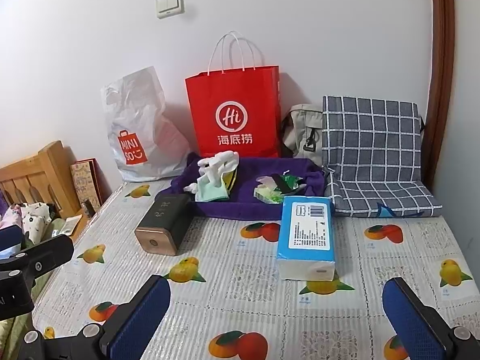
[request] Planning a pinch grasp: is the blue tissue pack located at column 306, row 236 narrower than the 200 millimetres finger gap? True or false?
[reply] True.
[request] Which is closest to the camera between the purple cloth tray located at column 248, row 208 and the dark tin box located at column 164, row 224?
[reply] The dark tin box, it seems.
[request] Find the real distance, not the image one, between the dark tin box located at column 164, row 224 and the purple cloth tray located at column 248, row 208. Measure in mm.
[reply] Somewhere around 171 millimetres.
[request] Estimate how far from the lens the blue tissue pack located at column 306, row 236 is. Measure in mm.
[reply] It's 398 millimetres away.
